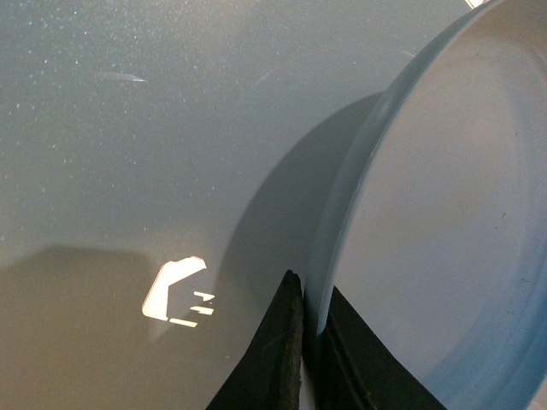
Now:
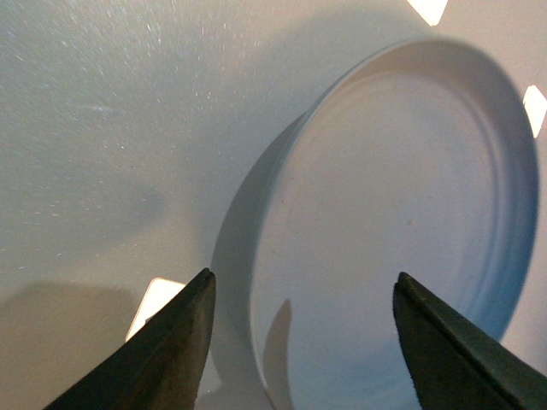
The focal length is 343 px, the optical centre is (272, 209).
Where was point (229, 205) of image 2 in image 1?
[279, 158]
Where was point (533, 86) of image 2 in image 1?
out of view
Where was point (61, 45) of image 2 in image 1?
out of view
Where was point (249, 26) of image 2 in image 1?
out of view
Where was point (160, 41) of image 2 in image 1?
out of view
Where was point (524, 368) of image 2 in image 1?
on the gripper
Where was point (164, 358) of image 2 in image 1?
on the gripper
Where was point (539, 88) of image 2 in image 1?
out of view
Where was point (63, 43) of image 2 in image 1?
out of view
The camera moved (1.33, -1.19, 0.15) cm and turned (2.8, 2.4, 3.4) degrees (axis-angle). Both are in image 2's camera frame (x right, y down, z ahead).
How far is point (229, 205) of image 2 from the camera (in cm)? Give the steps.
Same point in image 1: (279, 158)
Lens distortion: small
Without the rotation = (279, 158) rotated by (-2.8, -2.4, -3.4) degrees = (262, 175)
Disparity in x = 262 − 229 = 33 px
Pixels from centre = 262 − 272 = -10 px
Depth = (focal length × move right − pixels from centre × move ahead) / disparity = (343 × 1.33 − (-10) × 0.15) / 33 = (456.19 − (-1.5)) / 33 = 457.69 / 33 = 13.9 cm
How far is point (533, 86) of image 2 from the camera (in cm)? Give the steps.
Same point in image 1: out of view, so can't triangulate
Depth by eye ≈ 23.3 cm
